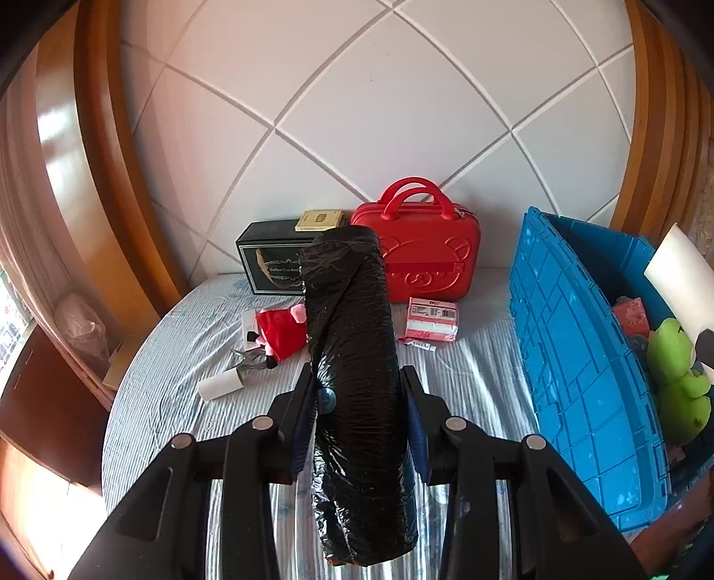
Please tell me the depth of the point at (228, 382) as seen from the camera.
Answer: 50.5 cm
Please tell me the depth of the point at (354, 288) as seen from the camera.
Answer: 11.0 cm
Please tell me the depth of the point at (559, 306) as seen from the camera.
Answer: 33.8 cm
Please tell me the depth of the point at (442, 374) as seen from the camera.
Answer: 53.6 cm
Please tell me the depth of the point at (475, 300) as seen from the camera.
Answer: 69.4 cm
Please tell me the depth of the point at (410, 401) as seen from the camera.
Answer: 9.2 cm
